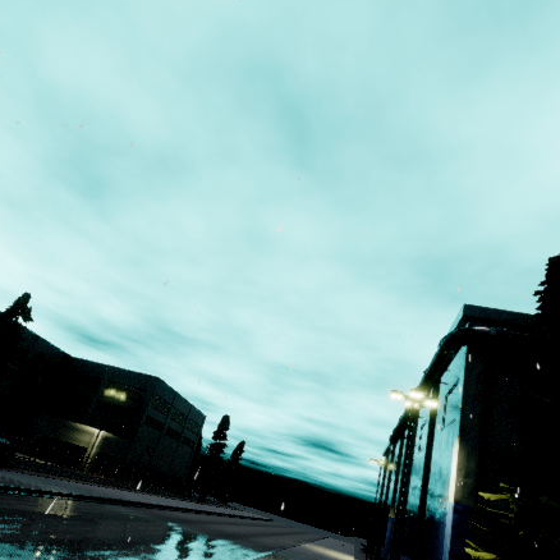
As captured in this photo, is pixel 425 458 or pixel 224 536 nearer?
pixel 224 536

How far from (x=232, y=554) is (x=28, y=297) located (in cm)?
3212

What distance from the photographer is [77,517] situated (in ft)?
56.7

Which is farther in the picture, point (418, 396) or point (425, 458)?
point (425, 458)

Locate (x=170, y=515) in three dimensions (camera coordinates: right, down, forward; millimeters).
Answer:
(-8550, 18721, 29947)

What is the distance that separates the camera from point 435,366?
2654 centimetres

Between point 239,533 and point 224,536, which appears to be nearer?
point 224,536

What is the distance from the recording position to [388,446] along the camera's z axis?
59227 millimetres

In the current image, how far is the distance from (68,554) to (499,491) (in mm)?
19073

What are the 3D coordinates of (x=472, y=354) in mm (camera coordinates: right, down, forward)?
(10760, 4427, 22683)

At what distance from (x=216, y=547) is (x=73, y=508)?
7773 millimetres

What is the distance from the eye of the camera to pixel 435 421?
1191 inches

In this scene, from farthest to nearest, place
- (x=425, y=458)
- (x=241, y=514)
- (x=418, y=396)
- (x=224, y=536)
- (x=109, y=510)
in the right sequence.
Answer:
(x=241, y=514) > (x=425, y=458) > (x=224, y=536) > (x=109, y=510) > (x=418, y=396)

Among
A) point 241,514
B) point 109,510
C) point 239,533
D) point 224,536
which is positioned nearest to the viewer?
point 109,510

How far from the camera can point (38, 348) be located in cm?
5849

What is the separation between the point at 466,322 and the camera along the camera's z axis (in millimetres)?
24028

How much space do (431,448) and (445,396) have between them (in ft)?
13.6

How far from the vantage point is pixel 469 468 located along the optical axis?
769 inches

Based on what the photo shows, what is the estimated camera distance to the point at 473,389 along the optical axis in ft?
71.0

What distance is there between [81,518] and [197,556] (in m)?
5.63

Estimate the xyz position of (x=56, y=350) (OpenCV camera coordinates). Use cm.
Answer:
(-3453, 1161, 6188)

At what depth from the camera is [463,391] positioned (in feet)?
71.0

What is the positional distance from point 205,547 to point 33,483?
426 inches
